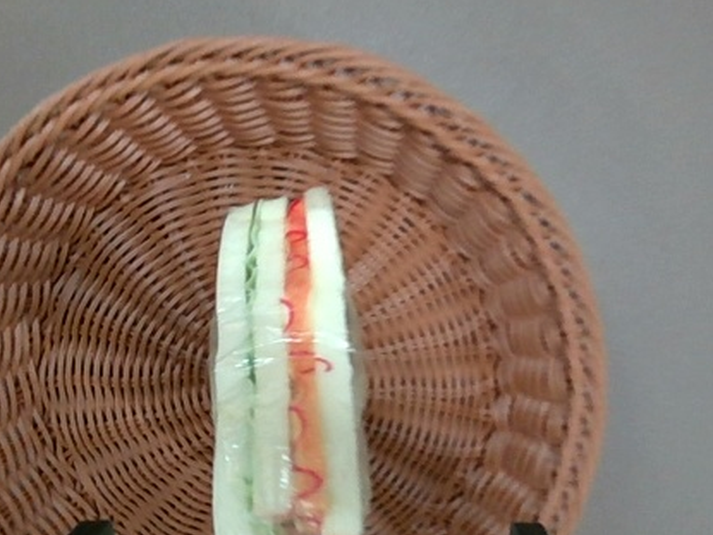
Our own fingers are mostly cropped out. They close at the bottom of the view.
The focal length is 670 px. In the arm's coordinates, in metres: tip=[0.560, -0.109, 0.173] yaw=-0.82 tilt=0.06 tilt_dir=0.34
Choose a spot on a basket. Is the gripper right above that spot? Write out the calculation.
Basket: pixel (59, 348)
Spot straight below the gripper: (325, 461)
Error right in the image: about -0.130 m
Error up in the image: about 0.022 m
Image right, in the arm's axes = (cos(yaw), sin(yaw)) = (cos(-0.82), sin(-0.82)) = (0.682, -0.731)
Image up, in the arm's axes = (-sin(yaw), cos(yaw)) = (0.731, 0.682)
Move = error right * image right + error up * image up = -0.130 * (0.682, -0.731) + 0.022 * (0.731, 0.682) = (-0.073, 0.110) m
New position = tip + move = (0.560, -0.109) + (-0.073, 0.110) = (0.487, 0.001) m
Length of the move = sqrt((-0.073)^2 + 0.110^2) = 0.132 m
Lined up (within 0.02 m)? 0.132 >= 0.02, so no
